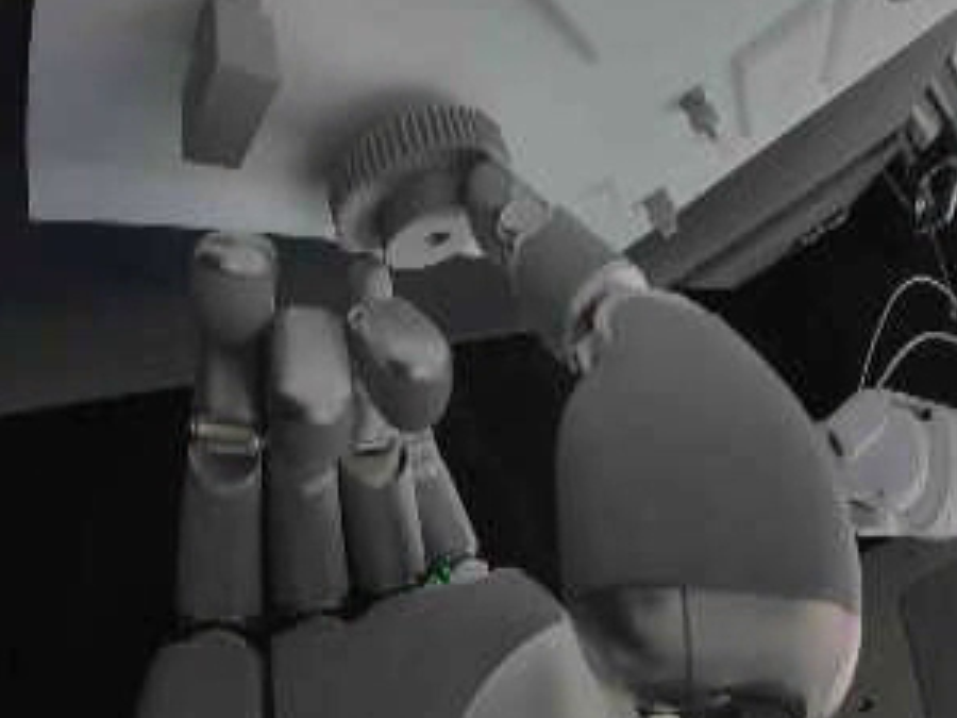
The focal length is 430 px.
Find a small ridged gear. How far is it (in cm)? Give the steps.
Position in the image: (422, 138)
Edges: (331, 217), (482, 115)
Size in the image = sqrt((482 - 331)**2 + (217 - 115)**2) = 182 px
Actual size ~ 5.0 cm
Distance = focal length * actual size / size in the image = 430 * 5.0 / 182 = 11.8 cm
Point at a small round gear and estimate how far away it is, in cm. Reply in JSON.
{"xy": [397, 193], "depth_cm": 12.4}
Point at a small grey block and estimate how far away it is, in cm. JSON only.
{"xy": [231, 81], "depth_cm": 6.0}
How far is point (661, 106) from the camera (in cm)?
18.4
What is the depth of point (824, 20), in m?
0.151
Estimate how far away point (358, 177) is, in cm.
11.3
